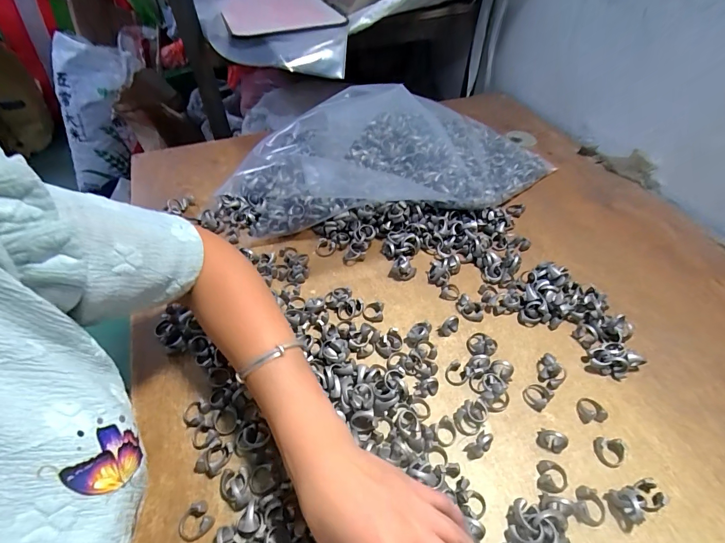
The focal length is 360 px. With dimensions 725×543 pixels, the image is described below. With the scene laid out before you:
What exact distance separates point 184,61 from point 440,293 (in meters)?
1.024

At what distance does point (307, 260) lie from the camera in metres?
0.478

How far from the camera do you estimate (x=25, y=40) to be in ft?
6.471

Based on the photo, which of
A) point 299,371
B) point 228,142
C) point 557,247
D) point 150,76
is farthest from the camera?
point 150,76

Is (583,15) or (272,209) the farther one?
(583,15)

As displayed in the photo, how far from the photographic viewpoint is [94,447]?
7.92 inches

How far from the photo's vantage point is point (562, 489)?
1.035 ft

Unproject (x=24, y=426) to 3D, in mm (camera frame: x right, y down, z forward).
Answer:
(-164, 75, 175)

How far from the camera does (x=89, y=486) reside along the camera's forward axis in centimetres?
19.5

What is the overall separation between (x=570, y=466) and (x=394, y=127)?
1.725 feet

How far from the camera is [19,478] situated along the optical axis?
0.172 meters

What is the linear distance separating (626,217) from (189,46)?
806 mm

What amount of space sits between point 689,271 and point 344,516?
535 mm

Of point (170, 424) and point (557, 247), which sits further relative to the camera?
point (557, 247)

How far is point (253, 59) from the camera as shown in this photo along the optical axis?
56.9 cm

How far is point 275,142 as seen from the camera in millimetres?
529

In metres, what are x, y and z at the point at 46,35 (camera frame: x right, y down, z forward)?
(-1.688, -1.262, 1.934)

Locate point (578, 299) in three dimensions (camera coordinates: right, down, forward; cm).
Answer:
(25.8, 3.3, 43.2)

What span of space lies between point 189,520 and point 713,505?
1.457 ft

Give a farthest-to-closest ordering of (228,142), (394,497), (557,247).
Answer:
(228,142) → (557,247) → (394,497)

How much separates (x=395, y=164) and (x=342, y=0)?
1.120ft

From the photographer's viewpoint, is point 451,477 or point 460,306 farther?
point 460,306

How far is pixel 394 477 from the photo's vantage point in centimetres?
25.4
